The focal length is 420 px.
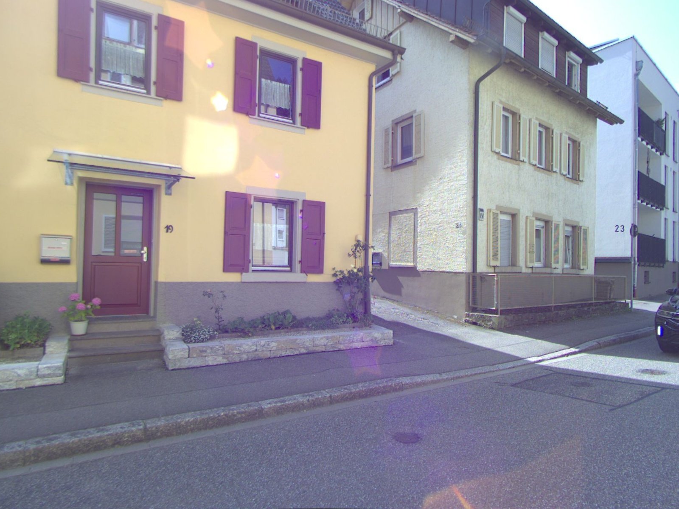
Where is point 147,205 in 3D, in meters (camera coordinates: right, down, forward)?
(-3.31, -0.81, 7.09)

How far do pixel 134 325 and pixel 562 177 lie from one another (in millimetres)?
13610

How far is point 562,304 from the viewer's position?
1212 cm

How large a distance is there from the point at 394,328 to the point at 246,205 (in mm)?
4053

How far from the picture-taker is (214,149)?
7260mm

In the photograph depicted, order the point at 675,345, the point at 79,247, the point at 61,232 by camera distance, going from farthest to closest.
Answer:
the point at 675,345 > the point at 79,247 > the point at 61,232

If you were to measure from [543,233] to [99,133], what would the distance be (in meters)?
12.6

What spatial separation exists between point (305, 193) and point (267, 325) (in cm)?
260

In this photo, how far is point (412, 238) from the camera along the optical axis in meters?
12.1

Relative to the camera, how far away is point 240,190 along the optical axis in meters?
7.46

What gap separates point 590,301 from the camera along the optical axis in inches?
522

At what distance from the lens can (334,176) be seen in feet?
28.1

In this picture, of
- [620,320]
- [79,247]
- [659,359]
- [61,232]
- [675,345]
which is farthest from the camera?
[620,320]

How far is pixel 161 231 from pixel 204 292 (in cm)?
120

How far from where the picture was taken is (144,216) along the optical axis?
7082 mm

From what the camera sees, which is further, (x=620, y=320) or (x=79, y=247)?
(x=620, y=320)

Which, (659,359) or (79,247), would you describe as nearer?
(79,247)

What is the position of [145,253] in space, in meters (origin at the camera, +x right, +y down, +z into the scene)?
(-3.36, -0.01, 7.11)

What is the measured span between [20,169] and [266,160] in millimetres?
3778

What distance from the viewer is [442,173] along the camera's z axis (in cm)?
1122

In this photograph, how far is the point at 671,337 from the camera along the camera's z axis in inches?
335

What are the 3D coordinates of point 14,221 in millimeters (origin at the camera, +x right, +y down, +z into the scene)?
(-4593, -449, 5752)

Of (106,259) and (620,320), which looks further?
(620,320)
